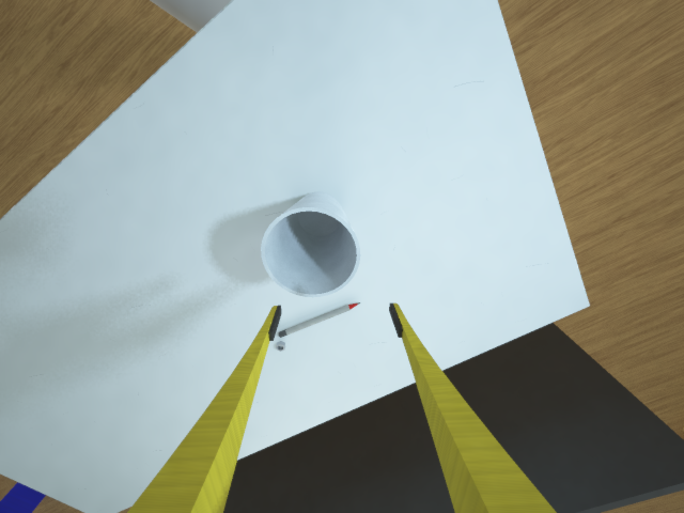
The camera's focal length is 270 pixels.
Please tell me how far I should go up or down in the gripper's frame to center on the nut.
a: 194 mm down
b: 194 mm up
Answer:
a: 194 mm down
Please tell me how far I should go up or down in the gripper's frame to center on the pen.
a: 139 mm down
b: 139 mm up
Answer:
a: 139 mm down
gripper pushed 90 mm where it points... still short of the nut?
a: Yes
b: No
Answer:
a: Yes
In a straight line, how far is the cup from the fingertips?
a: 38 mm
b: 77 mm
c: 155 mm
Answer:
c: 155 mm
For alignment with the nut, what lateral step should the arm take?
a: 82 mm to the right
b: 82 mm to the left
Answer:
b: 82 mm to the left
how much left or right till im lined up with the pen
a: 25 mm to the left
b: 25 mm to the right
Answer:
a: 25 mm to the left
